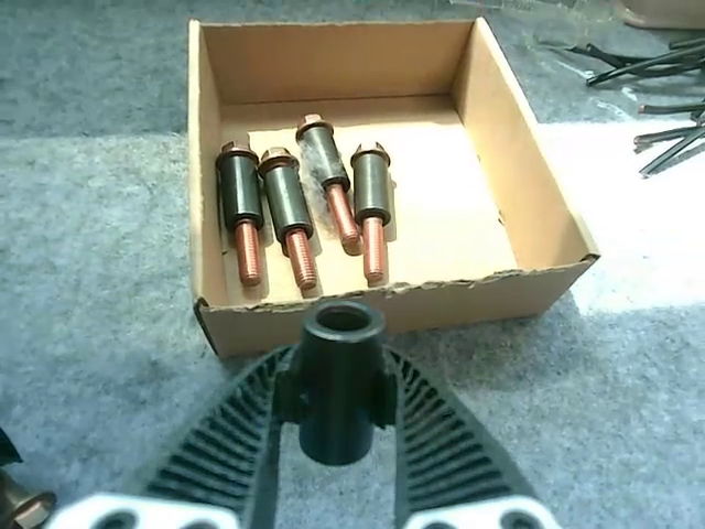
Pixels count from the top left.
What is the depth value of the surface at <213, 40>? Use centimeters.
~24.7 cm
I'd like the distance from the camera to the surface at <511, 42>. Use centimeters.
~34.7 cm
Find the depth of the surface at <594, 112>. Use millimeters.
~318 mm
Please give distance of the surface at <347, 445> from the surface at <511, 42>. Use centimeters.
~32.3 cm
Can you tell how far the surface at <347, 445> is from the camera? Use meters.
~0.114 m
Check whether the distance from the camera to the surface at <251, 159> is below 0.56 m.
yes
